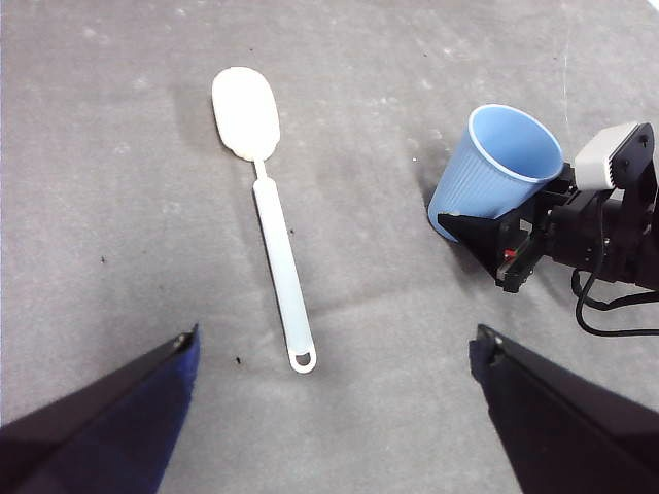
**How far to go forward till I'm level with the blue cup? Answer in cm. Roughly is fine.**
29 cm

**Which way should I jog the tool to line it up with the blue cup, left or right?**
Right

